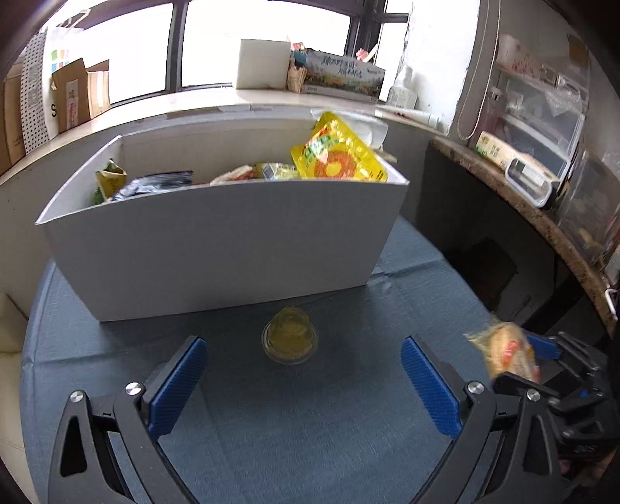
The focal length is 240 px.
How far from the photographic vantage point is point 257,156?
301mm

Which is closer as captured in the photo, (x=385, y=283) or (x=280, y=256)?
(x=280, y=256)

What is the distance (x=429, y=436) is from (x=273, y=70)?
0.869 m

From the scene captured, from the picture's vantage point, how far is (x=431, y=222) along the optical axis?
0.774m

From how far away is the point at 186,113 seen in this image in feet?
0.926

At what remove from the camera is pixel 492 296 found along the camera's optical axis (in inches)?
35.84

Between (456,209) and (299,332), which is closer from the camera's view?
(299,332)

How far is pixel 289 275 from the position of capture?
196 millimetres

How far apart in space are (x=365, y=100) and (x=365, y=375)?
841mm

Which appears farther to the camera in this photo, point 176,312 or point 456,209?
point 456,209

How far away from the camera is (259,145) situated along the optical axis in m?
0.291

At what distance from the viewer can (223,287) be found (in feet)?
0.595

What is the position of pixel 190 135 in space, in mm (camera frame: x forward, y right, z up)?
(247, -150, 172)

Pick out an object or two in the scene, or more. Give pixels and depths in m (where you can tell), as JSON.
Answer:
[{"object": "yellow bag", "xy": [337, 149], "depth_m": 0.225}, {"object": "cluttered stone counter", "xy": [543, 209]}, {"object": "white snack box", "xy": [217, 237], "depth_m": 0.145}, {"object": "small yellow jelly cup", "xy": [290, 339], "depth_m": 0.183}]

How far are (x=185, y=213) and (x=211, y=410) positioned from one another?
0.448 feet

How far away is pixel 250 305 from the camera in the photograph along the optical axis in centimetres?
21.0

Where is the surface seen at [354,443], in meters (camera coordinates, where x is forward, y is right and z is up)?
(0.138, 0.036, -0.129)

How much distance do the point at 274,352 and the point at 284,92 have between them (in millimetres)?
645
